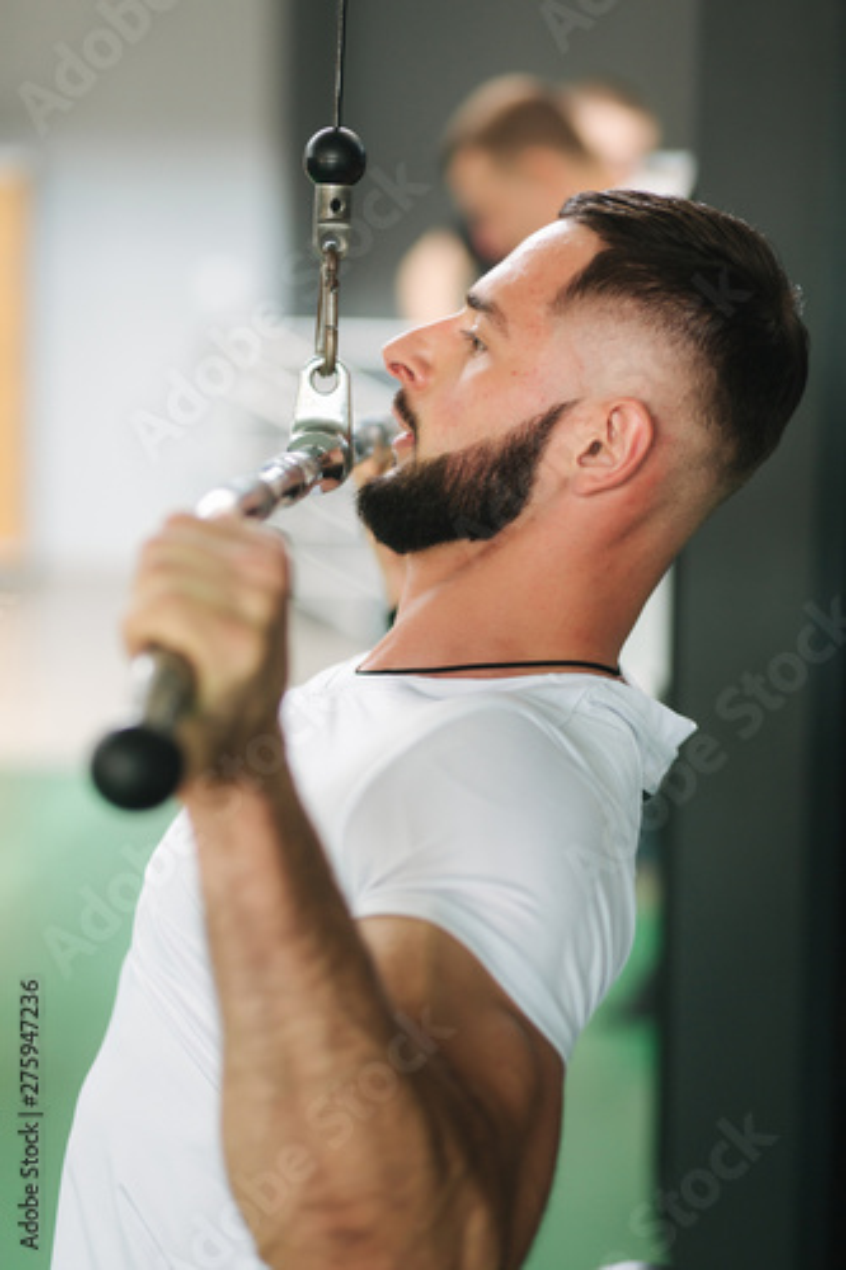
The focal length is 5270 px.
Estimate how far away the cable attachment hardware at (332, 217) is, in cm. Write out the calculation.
Endpoints: (330, 126), (330, 375)
True span ≈ 13.0 cm
Span in the image = 375 − 126 = 249 px
Distance = focal length × true span ÷ span in the image = 5270 × 13.0 ÷ 249 = 275.1 cm
